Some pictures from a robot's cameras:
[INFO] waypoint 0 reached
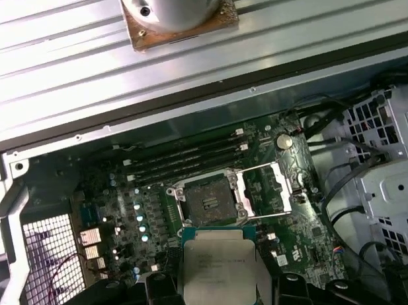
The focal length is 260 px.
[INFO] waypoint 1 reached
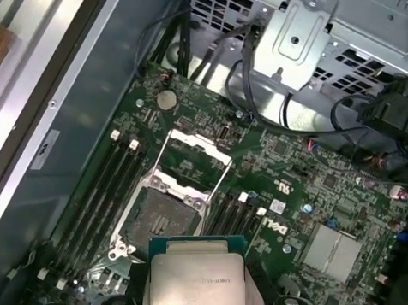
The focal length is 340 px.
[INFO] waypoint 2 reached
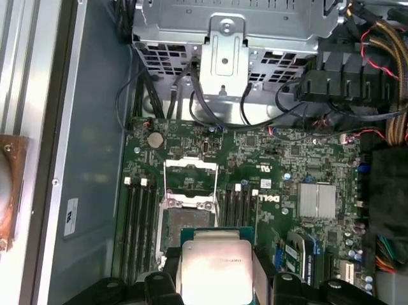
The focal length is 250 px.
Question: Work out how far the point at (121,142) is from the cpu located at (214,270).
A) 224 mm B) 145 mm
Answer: A

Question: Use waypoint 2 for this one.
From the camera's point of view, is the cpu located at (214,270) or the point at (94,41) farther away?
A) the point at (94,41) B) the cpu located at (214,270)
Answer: A

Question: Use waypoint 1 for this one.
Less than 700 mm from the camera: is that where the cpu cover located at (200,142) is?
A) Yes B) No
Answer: A

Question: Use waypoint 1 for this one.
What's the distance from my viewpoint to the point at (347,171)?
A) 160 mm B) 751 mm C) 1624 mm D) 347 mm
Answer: D

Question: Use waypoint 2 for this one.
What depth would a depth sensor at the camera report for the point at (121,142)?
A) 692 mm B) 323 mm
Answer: B

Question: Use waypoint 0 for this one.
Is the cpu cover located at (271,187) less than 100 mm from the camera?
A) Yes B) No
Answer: B

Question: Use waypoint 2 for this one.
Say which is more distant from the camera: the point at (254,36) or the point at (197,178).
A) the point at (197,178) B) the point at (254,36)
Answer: A

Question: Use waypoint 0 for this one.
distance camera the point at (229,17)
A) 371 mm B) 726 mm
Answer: A

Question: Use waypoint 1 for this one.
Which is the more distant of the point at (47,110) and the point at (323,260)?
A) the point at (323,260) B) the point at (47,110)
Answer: A

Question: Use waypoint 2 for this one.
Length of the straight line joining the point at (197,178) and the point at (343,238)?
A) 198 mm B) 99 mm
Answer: A

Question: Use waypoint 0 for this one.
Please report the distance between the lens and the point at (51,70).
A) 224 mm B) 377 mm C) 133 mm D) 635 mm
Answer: B

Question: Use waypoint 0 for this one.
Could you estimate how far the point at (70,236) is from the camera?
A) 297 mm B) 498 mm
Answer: A

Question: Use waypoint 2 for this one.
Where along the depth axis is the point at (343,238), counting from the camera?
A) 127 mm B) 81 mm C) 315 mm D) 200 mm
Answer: C

